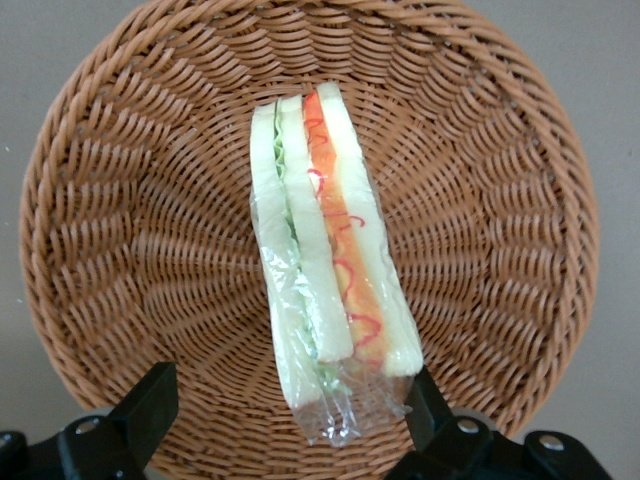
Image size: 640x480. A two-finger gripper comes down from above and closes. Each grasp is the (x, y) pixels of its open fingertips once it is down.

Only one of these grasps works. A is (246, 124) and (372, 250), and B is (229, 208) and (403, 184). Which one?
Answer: B

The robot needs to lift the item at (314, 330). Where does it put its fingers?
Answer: [[243, 273], [413, 226]]

